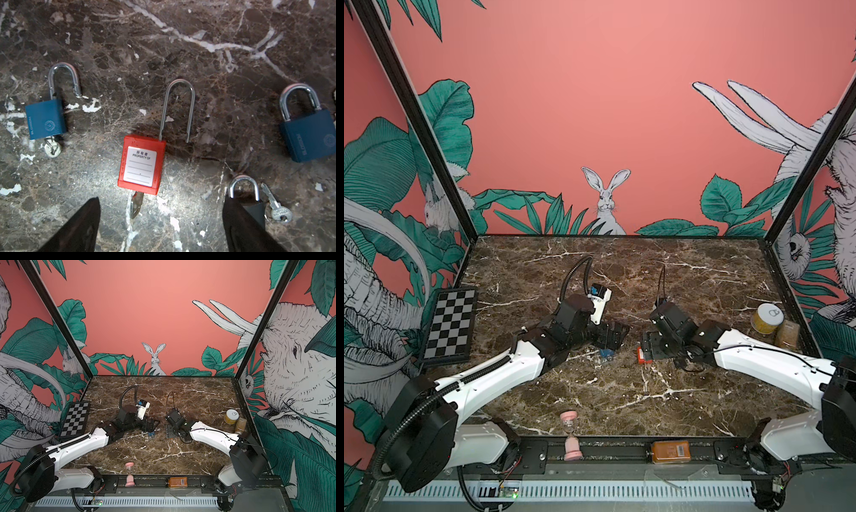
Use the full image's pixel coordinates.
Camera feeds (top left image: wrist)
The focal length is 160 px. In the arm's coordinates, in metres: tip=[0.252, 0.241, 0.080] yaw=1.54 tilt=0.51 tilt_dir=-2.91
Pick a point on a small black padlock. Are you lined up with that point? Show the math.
Small black padlock: pixel (256, 212)
Going straight down, the gripper lands at: (168, 170)
Gap right in the picture ≈ 0.080 m
Gap up in the picture ≈ -0.029 m
Picture right, in the arm's axes = (cos(yaw), sin(yaw)) = (cos(1.54), sin(1.54)) = (0.031, 1.000)
Picture up, in the arm's axes = (-sin(yaw), cos(yaw)) = (-1.000, 0.031)
Move = gap right × picture right + gap up × picture up = 0.080 × (0.031, 1.000) + (-0.029) × (-1.000, 0.031) = (0.031, 0.079) m
Goal = tip + move = (0.252, 0.241) + (0.031, 0.079) = (0.283, 0.320) m
Distance to move = √(0.031² + 0.079²) = 0.085 m
Lined up (within 0.02 m)? 0.085 ≥ 0.02, so no
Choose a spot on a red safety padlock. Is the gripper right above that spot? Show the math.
Red safety padlock: pixel (142, 162)
Going straight down, the gripper lands at: (168, 170)
Gap right in the picture ≈ -0.021 m
Gap up in the picture ≈ 0.012 m
Picture right, in the arm's axes = (cos(yaw), sin(yaw)) = (cos(1.54), sin(1.54)) = (0.031, 1.000)
Picture up, in the arm's axes = (-sin(yaw), cos(yaw)) = (-1.000, 0.031)
Move = gap right × picture right + gap up × picture up = -0.021 × (0.031, 1.000) + 0.012 × (-1.000, 0.031) = (-0.013, -0.021) m
Goal = tip + move = (0.252, 0.241) + (-0.013, -0.021) = (0.239, 0.220) m
Distance to move = √((-0.013)² + (-0.021)²) = 0.025 m
Lined up (within 0.02 m)? 0.025 ≥ 0.02, so no
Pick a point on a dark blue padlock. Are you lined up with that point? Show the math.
Dark blue padlock: pixel (311, 135)
Going straight down, the gripper lands at: (168, 170)
Gap right in the picture ≈ 0.123 m
Gap up in the picture ≈ 0.036 m
Picture right, in the arm's axes = (cos(yaw), sin(yaw)) = (cos(1.54), sin(1.54)) = (0.031, 1.000)
Picture up, in the arm's axes = (-sin(yaw), cos(yaw)) = (-1.000, 0.031)
Move = gap right × picture right + gap up × picture up = 0.123 × (0.031, 1.000) + 0.036 × (-1.000, 0.031) = (-0.032, 0.124) m
Goal = tip + move = (0.252, 0.241) + (-0.032, 0.124) = (0.220, 0.365) m
Distance to move = √((-0.032)² + 0.124²) = 0.128 m
Lined up (within 0.02 m)? 0.128 ≥ 0.02, so no
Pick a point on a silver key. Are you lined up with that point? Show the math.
Silver key: pixel (52, 149)
Going straight down, the gripper lands at: (168, 170)
Gap right in the picture ≈ -0.123 m
Gap up in the picture ≈ 0.020 m
Picture right, in the arm's axes = (cos(yaw), sin(yaw)) = (cos(1.54), sin(1.54)) = (0.031, 1.000)
Picture up, in the arm's axes = (-sin(yaw), cos(yaw)) = (-1.000, 0.031)
Move = gap right × picture right + gap up × picture up = -0.123 × (0.031, 1.000) + 0.020 × (-1.000, 0.031) = (-0.024, -0.122) m
Goal = tip + move = (0.252, 0.241) + (-0.024, -0.122) = (0.228, 0.119) m
Distance to move = √((-0.024)² + (-0.122)²) = 0.124 m
Lined up (within 0.02 m)? 0.124 ≥ 0.02, so no
